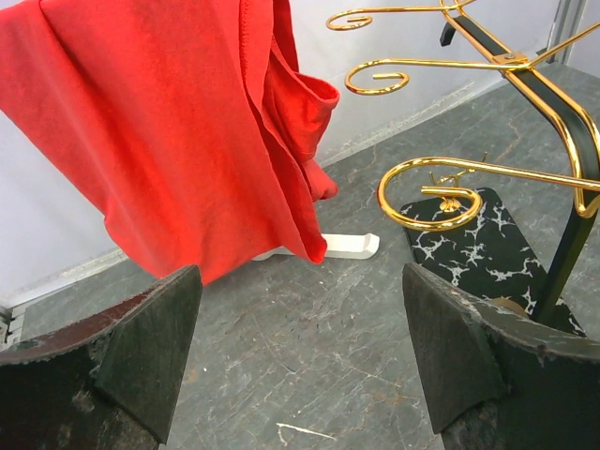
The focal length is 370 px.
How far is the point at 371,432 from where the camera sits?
1.246 ft

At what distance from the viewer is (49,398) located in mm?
61

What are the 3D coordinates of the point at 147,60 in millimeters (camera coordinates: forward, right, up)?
(289, -126, 131)

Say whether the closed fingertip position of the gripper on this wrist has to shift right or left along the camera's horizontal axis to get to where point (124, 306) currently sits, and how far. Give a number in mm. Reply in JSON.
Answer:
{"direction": "left", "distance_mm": 48}

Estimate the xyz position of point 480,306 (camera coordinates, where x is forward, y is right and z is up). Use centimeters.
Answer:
(9.8, 4.7, -2.2)

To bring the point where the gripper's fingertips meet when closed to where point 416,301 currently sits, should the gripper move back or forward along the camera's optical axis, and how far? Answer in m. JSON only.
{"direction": "back", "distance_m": 0.020}

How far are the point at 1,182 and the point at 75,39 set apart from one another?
0.35 m

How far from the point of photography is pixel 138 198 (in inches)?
14.86

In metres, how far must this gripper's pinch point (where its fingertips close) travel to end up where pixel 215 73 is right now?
0.21

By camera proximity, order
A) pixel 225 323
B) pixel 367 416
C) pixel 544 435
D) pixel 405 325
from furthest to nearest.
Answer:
1. pixel 225 323
2. pixel 405 325
3. pixel 367 416
4. pixel 544 435

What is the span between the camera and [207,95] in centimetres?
31.0

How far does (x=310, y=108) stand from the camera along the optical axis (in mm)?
307

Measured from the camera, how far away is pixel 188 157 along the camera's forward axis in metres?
0.35

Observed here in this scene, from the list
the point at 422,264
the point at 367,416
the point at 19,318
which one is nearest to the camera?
the point at 367,416

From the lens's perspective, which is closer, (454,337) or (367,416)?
(454,337)

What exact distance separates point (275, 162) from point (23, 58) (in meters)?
0.22

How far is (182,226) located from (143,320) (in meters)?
0.33

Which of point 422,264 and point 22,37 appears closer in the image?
point 22,37

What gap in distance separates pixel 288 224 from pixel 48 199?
1.292 feet

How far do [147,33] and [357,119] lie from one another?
0.43 m

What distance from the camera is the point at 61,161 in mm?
379

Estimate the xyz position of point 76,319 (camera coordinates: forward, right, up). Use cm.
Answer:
(57.9, -36.7, -15.1)

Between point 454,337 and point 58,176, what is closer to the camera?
point 454,337

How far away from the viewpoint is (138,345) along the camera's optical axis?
0.09 m

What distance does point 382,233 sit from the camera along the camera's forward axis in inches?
21.57

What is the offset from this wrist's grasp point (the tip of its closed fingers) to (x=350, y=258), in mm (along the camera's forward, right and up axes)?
(379, 66, -30)

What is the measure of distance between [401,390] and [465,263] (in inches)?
6.91
